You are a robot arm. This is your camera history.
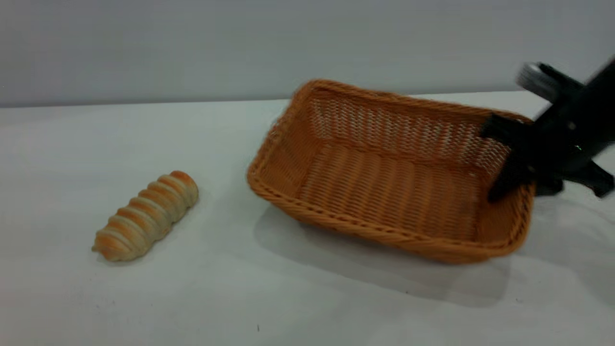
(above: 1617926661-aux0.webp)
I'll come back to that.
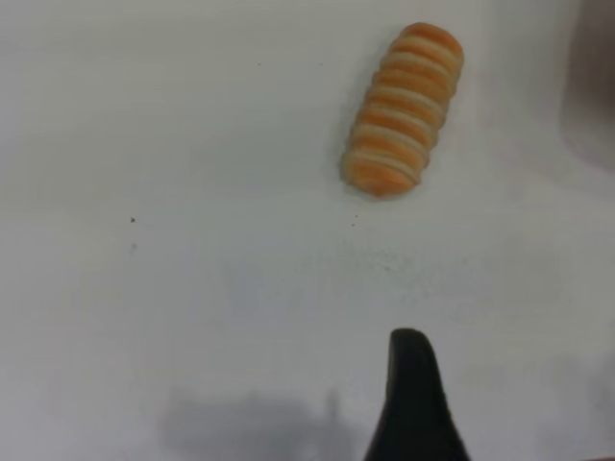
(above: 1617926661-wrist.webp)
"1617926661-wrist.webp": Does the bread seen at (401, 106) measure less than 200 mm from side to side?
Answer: Yep.
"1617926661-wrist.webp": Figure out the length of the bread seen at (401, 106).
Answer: 148 mm.
